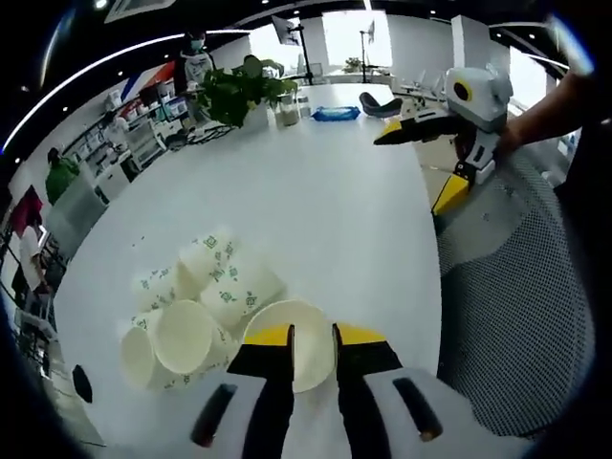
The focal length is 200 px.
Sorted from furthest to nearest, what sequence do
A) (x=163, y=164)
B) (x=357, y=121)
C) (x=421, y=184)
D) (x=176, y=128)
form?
(x=176, y=128) > (x=163, y=164) > (x=357, y=121) > (x=421, y=184)

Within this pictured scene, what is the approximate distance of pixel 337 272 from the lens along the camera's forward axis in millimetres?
257

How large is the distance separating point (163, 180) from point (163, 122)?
11.533 ft

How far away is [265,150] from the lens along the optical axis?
0.551 meters

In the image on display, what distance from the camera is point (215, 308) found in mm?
188

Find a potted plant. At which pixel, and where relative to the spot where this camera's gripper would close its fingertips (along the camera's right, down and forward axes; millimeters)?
(239, 91), offset (-230, -502, 396)

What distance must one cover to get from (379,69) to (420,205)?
323.6cm

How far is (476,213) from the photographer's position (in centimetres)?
23.6

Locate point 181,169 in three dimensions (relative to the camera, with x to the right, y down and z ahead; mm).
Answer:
(-471, -217, 606)

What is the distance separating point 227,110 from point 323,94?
2.650ft

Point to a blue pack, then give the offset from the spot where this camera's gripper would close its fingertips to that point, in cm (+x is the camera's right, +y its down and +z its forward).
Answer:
(335, 113), offset (9.3, -47.6, 53.0)

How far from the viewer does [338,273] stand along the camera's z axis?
0.833 feet

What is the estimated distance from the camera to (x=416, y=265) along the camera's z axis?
0.795ft

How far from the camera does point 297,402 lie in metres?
0.152

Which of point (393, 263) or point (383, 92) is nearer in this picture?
point (393, 263)

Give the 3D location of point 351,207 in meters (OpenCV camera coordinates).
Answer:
(0.069, -0.037, 0.335)

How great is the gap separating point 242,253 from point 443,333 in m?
0.257

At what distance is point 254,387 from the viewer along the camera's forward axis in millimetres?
48

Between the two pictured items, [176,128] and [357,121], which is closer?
[357,121]

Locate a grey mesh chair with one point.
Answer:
(507, 287)
